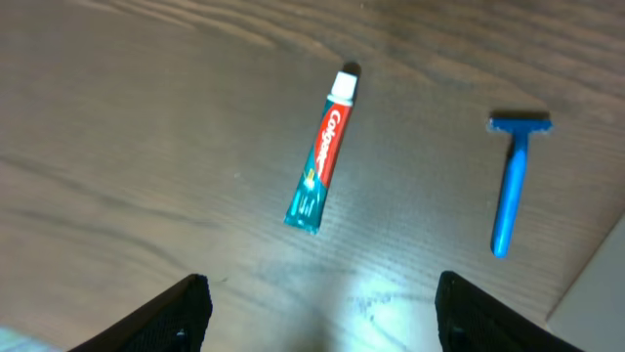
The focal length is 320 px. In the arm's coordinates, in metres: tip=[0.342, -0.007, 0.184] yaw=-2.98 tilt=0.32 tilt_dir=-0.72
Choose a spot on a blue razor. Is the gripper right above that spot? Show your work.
Blue razor: pixel (520, 127)
Spot straight below the gripper: (359, 169)
Error right in the picture ~ 0.120 m
Error up in the picture ~ 0.040 m
Picture right, in the arm's axes = (cos(yaw), sin(yaw)) = (cos(-2.98), sin(-2.98)) = (-0.987, -0.161)
Picture up, in the arm's axes = (-sin(yaw), cos(yaw)) = (0.161, -0.987)
Move = error right * picture right + error up * picture up = 0.120 * (-0.987, -0.161) + 0.040 * (0.161, -0.987) = (-0.112, -0.059) m
Target = tip + move = (0.342, -0.007) + (-0.112, -0.059) = (0.230, -0.066) m
Length of the move = sqrt((-0.112)**2 + (-0.059)**2) = 0.127 m
Lined up (within 0.02 m)? 0.127 >= 0.02, so no
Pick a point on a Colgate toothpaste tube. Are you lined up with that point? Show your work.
Colgate toothpaste tube: pixel (305, 211)
Spot straight below the gripper: (359, 169)
Error right in the picture ~ -0.046 m
Error up in the picture ~ -0.039 m
Picture right, in the arm's axes = (cos(yaw), sin(yaw)) = (cos(-2.98), sin(-2.98)) = (-0.987, -0.161)
Picture up, in the arm's axes = (-sin(yaw), cos(yaw)) = (0.161, -0.987)
Move = error right * picture right + error up * picture up = -0.046 * (-0.987, -0.161) + (-0.039) * (0.161, -0.987) = (0.039, 0.046) m
Target = tip + move = (0.342, -0.007) + (0.039, 0.046) = (0.381, 0.039) m
Length of the move = sqrt(0.039**2 + 0.046**2) = 0.060 m
Lined up (within 0.02 m)? 0.060 >= 0.02, so no
